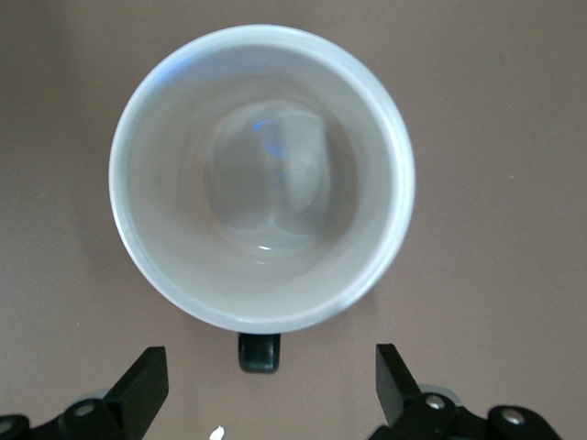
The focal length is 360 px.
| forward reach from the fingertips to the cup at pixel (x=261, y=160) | 1.5 inches |
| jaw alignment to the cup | 0.3 inches left / 3.5 inches up |
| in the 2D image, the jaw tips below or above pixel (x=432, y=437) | above |
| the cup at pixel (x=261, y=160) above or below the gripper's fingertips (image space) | above |
